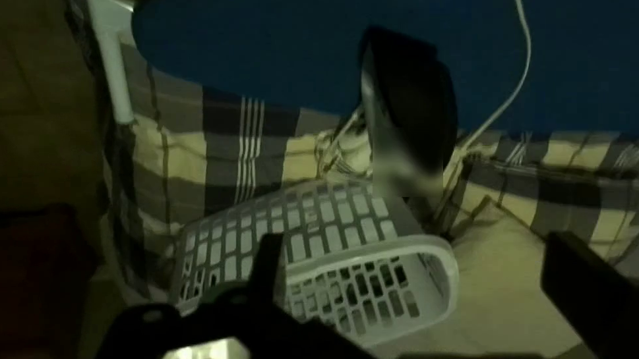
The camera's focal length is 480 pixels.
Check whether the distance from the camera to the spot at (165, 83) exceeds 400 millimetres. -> yes
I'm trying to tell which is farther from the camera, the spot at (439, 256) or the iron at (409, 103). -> spot at (439, 256)
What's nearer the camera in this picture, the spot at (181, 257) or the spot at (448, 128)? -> spot at (448, 128)
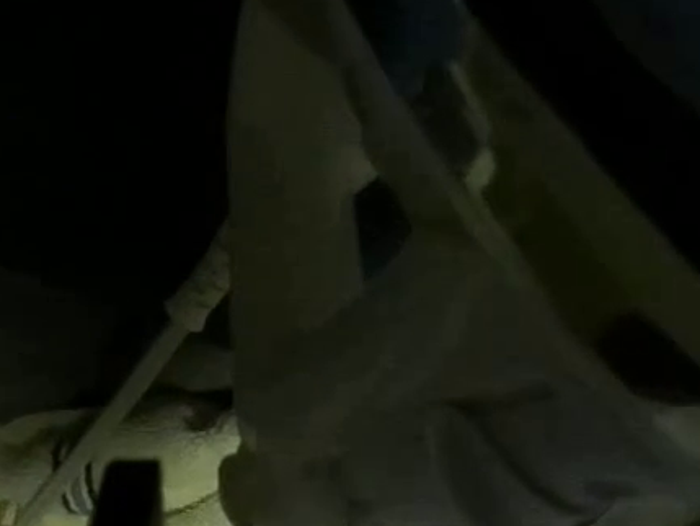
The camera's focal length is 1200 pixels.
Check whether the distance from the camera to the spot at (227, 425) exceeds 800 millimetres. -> no
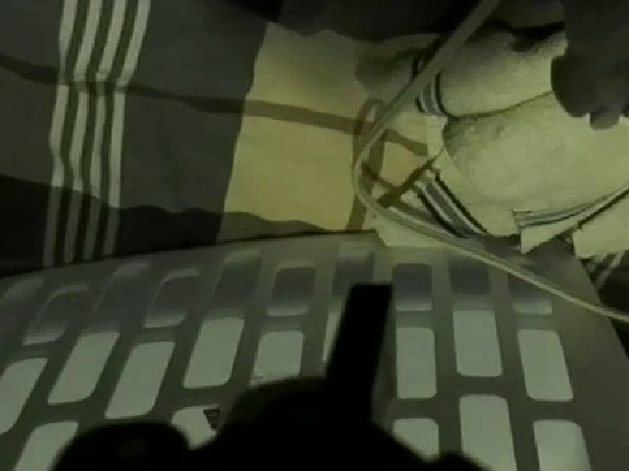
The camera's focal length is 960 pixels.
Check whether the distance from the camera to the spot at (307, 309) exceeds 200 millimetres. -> yes
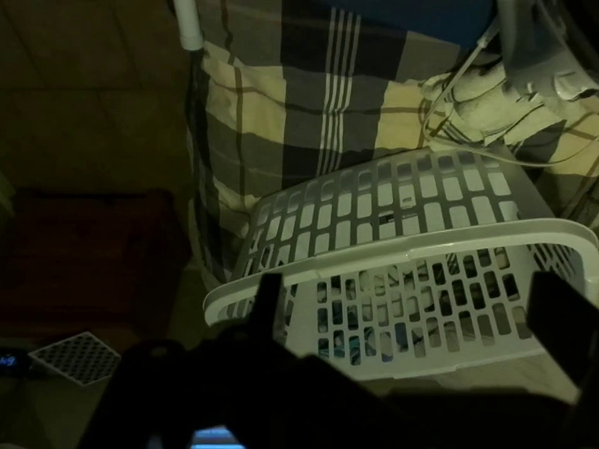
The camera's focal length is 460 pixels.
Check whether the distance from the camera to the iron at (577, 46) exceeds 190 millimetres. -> yes
